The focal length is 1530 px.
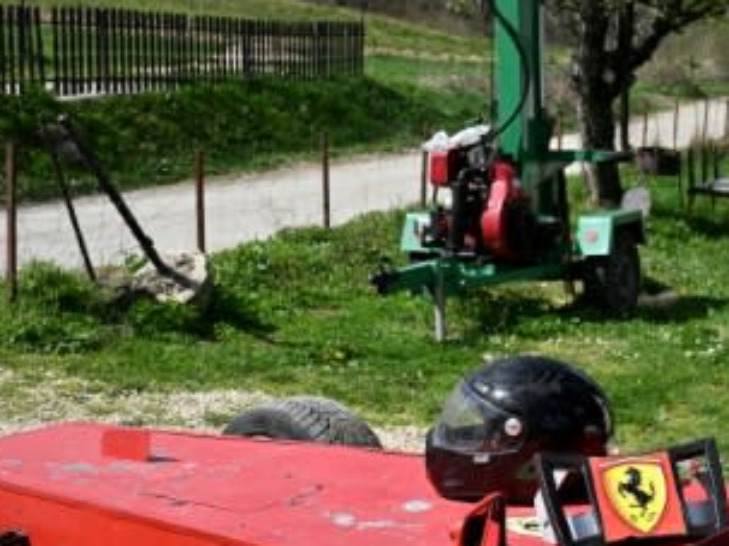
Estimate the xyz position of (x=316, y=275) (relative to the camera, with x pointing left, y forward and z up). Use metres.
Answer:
(0.34, 11.32, -0.02)

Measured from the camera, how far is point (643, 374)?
8.45m

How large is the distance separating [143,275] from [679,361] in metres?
3.41

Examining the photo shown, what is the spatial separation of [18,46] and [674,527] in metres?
18.6

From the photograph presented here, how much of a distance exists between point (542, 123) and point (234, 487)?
7.48m

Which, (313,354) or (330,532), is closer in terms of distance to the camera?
(330,532)

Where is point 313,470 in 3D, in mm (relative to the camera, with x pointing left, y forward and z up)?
(118, 3611, -465)

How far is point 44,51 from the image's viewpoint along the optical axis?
22461 millimetres

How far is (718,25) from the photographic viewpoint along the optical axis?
14904 millimetres

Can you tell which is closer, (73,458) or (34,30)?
(73,458)

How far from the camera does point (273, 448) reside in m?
3.90

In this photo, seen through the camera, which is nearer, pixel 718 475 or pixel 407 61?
pixel 718 475

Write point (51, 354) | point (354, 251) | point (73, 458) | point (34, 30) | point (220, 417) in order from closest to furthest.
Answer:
point (73, 458), point (220, 417), point (51, 354), point (354, 251), point (34, 30)

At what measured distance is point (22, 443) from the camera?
4110 millimetres

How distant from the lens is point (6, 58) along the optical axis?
20.0m

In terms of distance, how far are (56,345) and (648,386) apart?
3353 mm

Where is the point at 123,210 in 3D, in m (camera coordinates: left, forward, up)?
(1.46, 9.68, 0.37)

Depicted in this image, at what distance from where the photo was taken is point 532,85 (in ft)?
34.2

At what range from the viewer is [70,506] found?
3.46 m

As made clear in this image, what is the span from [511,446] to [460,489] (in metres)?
0.15

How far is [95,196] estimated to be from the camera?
16152mm

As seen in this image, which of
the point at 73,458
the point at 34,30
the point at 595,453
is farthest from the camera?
the point at 34,30

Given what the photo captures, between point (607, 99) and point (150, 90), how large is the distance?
8.73 m
